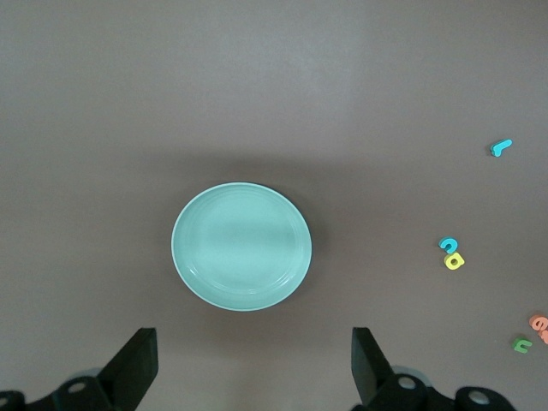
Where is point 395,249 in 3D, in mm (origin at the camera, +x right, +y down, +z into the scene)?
(177, 60, 495)

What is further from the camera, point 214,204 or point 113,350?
point 113,350

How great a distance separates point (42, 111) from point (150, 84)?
0.150 m

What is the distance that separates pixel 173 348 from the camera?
545 millimetres

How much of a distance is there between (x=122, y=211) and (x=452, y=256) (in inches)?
19.29

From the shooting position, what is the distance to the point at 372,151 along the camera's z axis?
1.482 ft

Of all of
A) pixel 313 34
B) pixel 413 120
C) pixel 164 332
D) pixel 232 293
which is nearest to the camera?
pixel 313 34

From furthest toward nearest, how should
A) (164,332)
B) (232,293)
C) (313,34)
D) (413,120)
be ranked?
1. (164,332)
2. (232,293)
3. (413,120)
4. (313,34)

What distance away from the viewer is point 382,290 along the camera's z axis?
51.5 cm

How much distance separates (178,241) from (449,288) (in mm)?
419

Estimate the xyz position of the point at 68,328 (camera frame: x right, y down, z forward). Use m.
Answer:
(-0.338, 0.193, 0.532)

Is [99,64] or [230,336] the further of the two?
[230,336]

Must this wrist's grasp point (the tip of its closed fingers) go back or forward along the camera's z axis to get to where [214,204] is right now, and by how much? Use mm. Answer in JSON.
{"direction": "forward", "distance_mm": 302}

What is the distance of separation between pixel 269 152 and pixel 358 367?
0.344 m

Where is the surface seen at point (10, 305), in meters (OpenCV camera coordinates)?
(-0.419, 0.151, 0.519)

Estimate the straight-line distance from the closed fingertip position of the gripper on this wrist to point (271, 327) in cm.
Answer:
39.1

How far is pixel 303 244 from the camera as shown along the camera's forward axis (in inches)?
18.68

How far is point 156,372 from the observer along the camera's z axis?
155mm

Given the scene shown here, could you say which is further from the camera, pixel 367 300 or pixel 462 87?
pixel 367 300

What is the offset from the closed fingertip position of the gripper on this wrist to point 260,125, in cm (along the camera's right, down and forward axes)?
(-1.1, -17.4, 27.7)

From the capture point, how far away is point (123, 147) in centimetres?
44.8

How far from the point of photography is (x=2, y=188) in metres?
0.464

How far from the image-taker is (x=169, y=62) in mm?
417

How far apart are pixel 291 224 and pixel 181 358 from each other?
0.300 meters

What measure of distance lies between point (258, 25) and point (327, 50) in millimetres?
91

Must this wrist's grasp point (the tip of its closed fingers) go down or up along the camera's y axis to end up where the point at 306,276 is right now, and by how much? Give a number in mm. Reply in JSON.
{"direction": "down", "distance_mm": 41}

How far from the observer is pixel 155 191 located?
1.530ft
